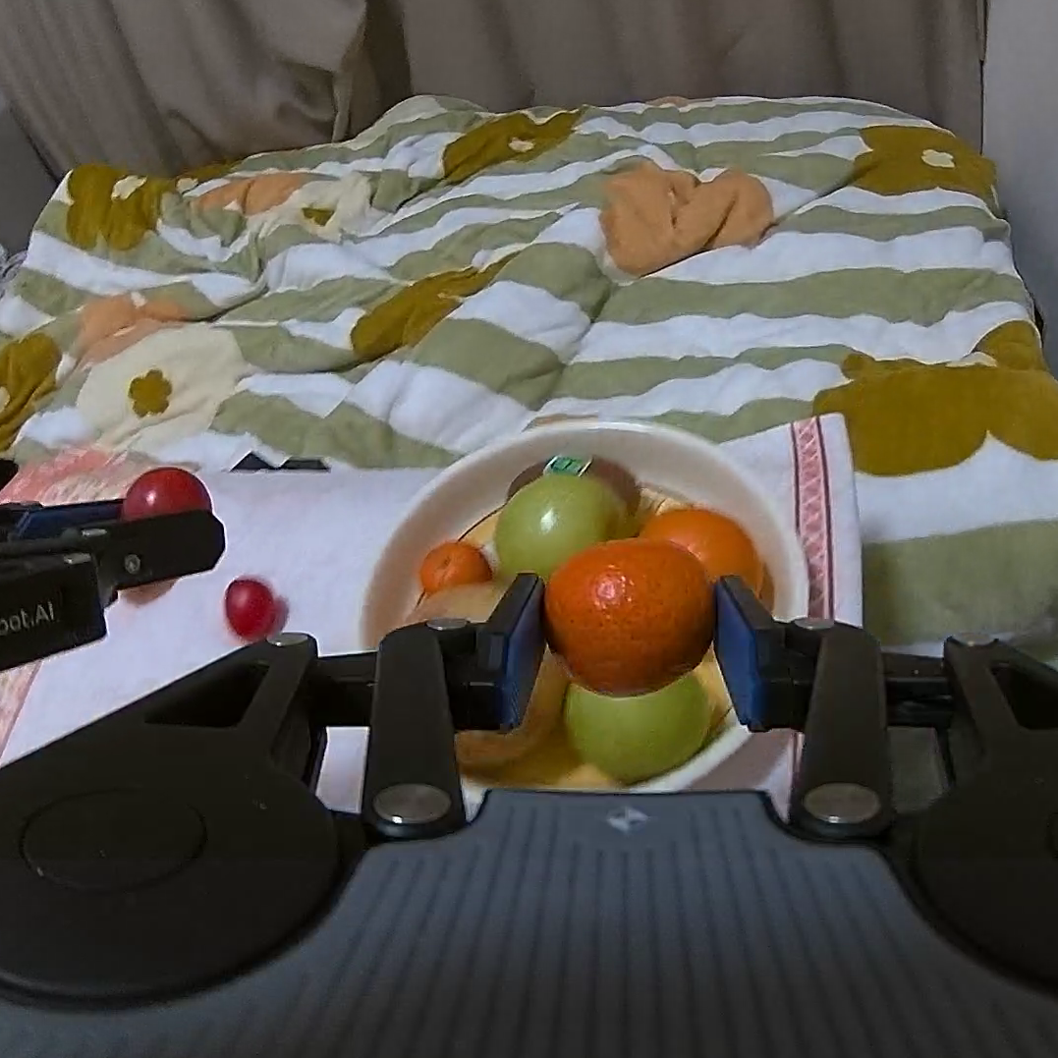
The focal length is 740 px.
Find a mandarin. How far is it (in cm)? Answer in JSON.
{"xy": [627, 609], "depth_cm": 12.5}
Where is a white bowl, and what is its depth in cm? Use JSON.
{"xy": [671, 463], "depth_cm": 36.0}
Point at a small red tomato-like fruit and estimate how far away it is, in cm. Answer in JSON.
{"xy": [256, 613], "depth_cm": 33.6}
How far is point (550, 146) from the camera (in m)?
1.125
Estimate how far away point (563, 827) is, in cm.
5.5
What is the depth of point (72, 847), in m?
0.041
